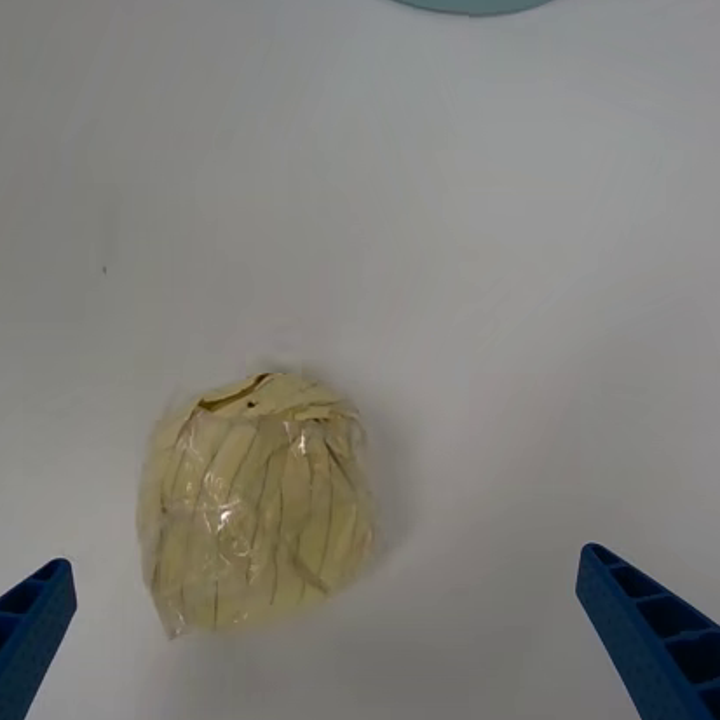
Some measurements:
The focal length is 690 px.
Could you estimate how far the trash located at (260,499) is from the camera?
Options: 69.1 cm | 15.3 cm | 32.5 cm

15.3 cm

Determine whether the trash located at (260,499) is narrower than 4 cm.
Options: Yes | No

No

